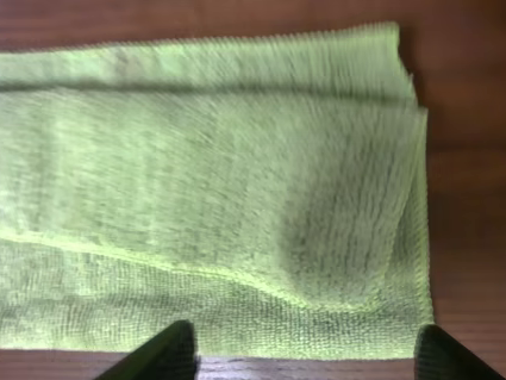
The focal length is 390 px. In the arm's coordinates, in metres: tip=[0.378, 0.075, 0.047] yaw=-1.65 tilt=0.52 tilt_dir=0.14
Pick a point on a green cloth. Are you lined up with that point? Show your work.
Green cloth: at (174, 180)
Going straight down, the gripper lands at: (323, 312)
Gap right in the picture ~ -0.062 m
Gap up in the picture ~ 0.052 m
Picture right, in the arm's axes = (cos(yaw), sin(yaw)) = (cos(-1.65), sin(-1.65)) = (-0.079, -0.997)
Picture up, in the arm's axes = (-sin(yaw), cos(yaw)) = (0.997, -0.079)
Move = gap right * picture right + gap up * picture up = -0.062 * (-0.079, -0.997) + 0.052 * (0.997, -0.079) = (0.057, 0.058) m
Goal = tip + move = (0.378, 0.075) + (0.057, 0.058) = (0.435, 0.133) m
Length of the move = sqrt(0.057**2 + 0.058**2) = 0.081 m
Lined up (within 0.02 m)? 0.081 >= 0.02, so no
